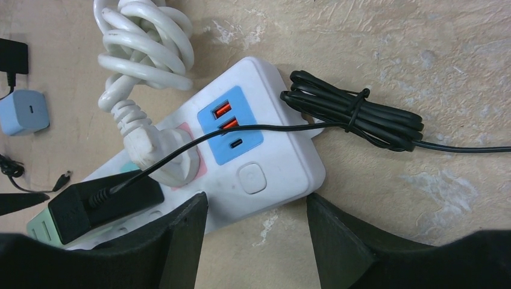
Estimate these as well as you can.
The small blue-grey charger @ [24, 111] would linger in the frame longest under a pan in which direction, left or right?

left

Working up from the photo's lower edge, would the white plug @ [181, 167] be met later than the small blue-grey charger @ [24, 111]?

no

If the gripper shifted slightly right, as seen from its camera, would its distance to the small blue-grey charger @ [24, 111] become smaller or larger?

larger

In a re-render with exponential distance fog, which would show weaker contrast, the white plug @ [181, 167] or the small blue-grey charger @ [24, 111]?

the small blue-grey charger

